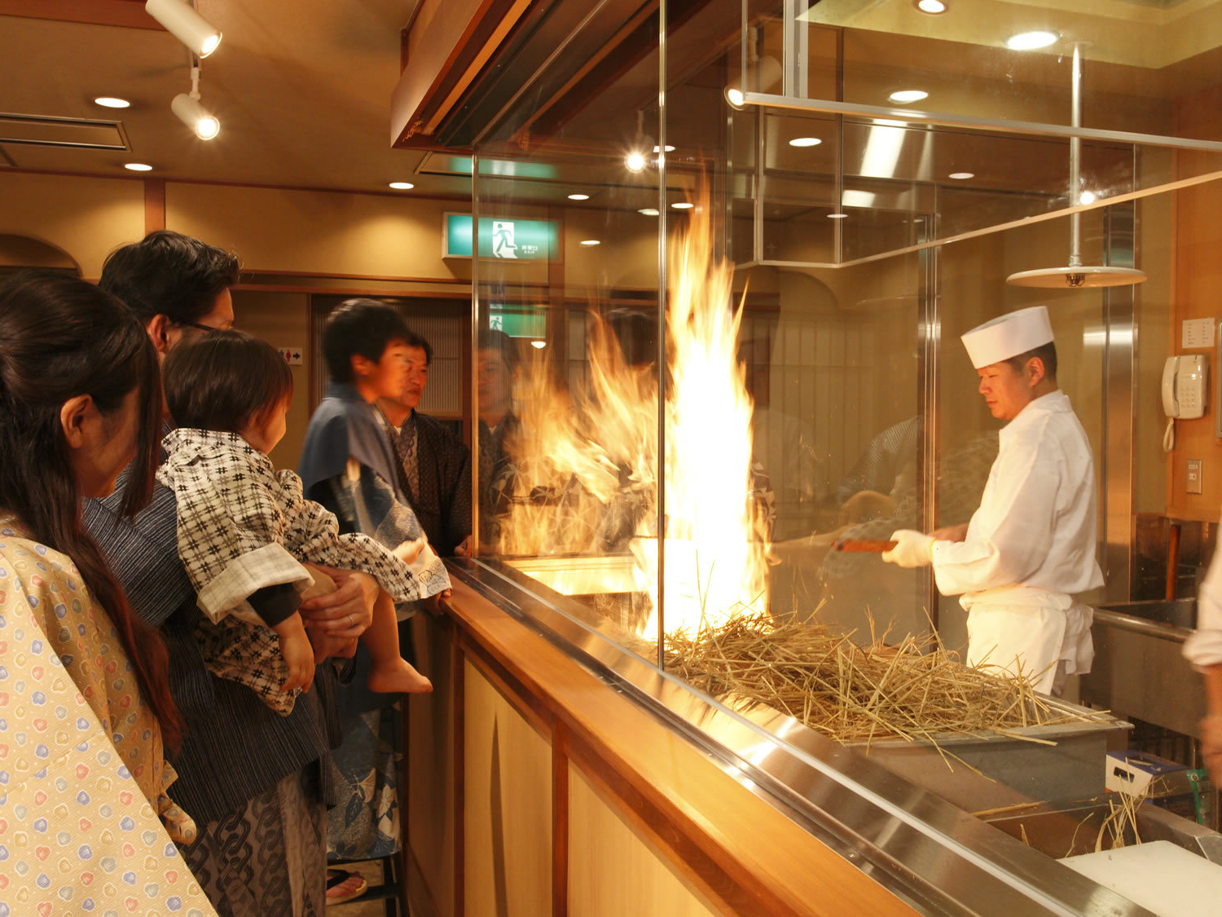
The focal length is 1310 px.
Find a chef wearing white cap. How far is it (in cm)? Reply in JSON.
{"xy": [1021, 514], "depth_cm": 335.3}
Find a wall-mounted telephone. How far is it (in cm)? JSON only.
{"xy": [1184, 392], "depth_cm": 247.0}
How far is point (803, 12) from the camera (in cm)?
330.0
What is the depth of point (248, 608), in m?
3.993
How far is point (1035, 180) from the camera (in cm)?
345.0
